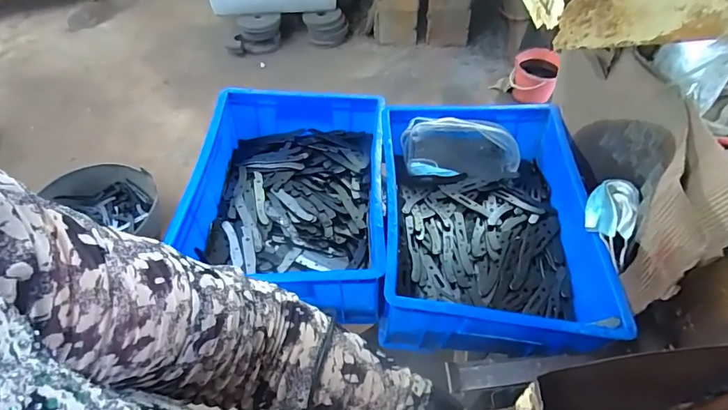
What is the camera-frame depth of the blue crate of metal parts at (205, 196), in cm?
72.2
